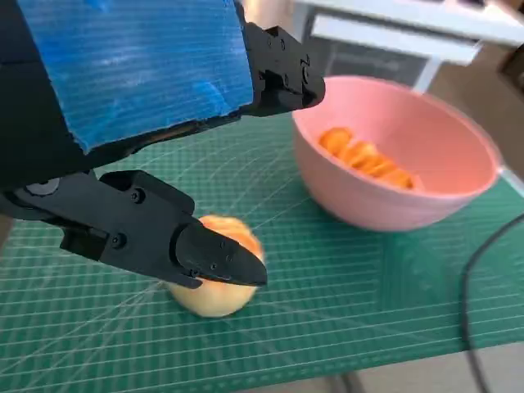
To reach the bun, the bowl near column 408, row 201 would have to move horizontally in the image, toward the left.
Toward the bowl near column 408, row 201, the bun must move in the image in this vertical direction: up.
